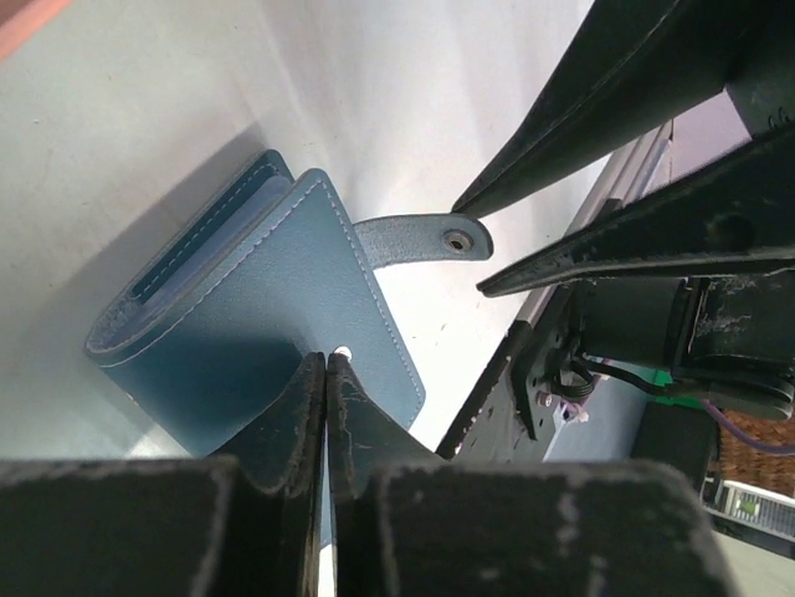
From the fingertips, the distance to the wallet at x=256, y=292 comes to 31 mm.
